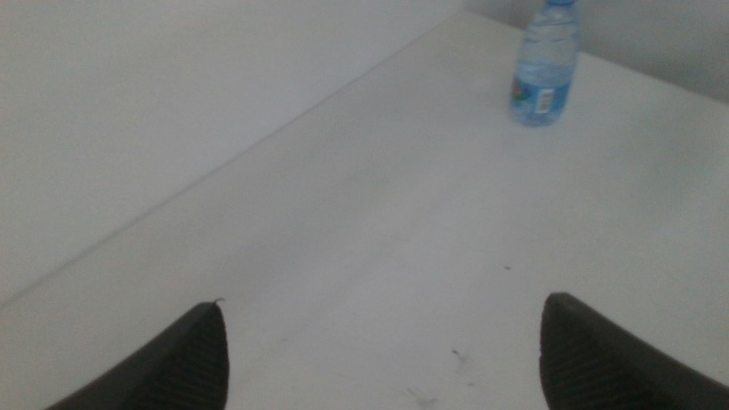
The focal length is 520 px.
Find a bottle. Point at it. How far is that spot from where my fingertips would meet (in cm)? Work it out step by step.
Where the fingertips would meet: at (382, 339), depth ≈ 11.9 cm
Bottle: at (542, 68), depth ≈ 55.6 cm
Ahead = object depth − fingertip depth = 55.6 − 11.9 = 43.7 cm
Right of the fingertips ≈ 18.7 cm
Down from the fingertips ≈ -17.7 cm
Total distance = √(ahead² + right² + down²) = √(43.7² + 18.7² + (-17.7)²) = 50.7 cm
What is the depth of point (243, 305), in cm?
51.6
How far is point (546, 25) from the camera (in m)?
0.530
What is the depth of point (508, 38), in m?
0.769
